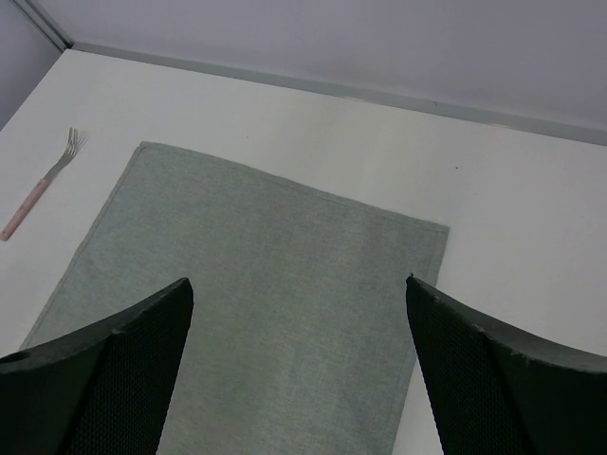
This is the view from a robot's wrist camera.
- Could you check if point (244, 229) is closer to the camera than 32 centimetres? Answer yes or no.
= no
- Could you check if point (240, 276) is closer to the camera than 21 centimetres? Answer yes or no.
= no
- Could you check if point (416, 297) is closer to the camera than 9 centimetres? Answer yes or no.
= no
- Could you check if point (23, 93) is closer to the camera than 200 centimetres? Answer yes or no.
= yes
- Could you check if point (470, 57) is closer to the camera than 110 centimetres? Answer yes or no.
= yes
